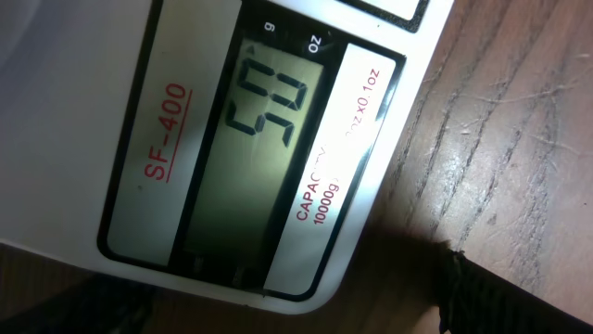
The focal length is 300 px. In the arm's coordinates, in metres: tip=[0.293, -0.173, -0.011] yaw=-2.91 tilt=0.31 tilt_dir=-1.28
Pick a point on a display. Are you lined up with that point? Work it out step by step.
Display: at (274, 80)
Spot straight below the gripper: (295, 274)
Offset right in the image: about -0.005 m
Offset up in the image: about 0.058 m
Image right, in the arm's axes = (cos(yaw), sin(yaw)) = (cos(-2.91), sin(-2.91)) = (-0.973, -0.230)
Image up, in the arm's axes = (-sin(yaw), cos(yaw)) = (0.230, -0.973)
Move = offset right * image right + offset up * image up = -0.005 * (-0.973, -0.230) + 0.058 * (0.230, -0.973) = (0.018, -0.055) m
New position = tip + move = (0.293, -0.173) + (0.018, -0.055) = (0.311, -0.228) m
Distance to move = sqrt(0.018^2 + (-0.055)^2) = 0.058 m
Lined up (within 0.02 m)? 0.058 >= 0.02, so no
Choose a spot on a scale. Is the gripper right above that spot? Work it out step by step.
Scale: at (205, 114)
Spot straight below the gripper: (295, 274)
Offset right in the image: about -0.021 m
Offset up in the image: about 0.049 m
Image right, in the arm's axes = (cos(yaw), sin(yaw)) = (cos(-2.91), sin(-2.91)) = (-0.973, -0.230)
Image up, in the arm's axes = (-sin(yaw), cos(yaw)) = (0.230, -0.973)
Move = offset right * image right + offset up * image up = -0.021 * (-0.973, -0.230) + 0.049 * (0.230, -0.973) = (0.032, -0.043) m
New position = tip + move = (0.293, -0.173) + (0.032, -0.043) = (0.325, -0.216) m
Distance to move = sqrt(0.032^2 + (-0.043)^2) = 0.054 m
Lined up (within 0.02 m)? 0.054 >= 0.02, so no
